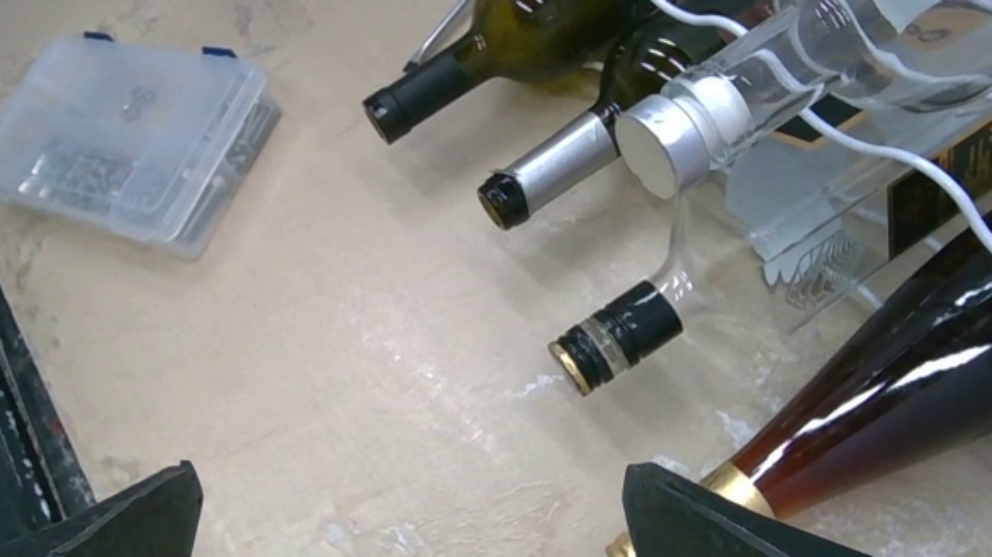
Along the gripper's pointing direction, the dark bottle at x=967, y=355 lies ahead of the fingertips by 10 cm.
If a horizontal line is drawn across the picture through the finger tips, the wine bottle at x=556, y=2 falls above it.
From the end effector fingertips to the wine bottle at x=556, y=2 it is 33 cm.
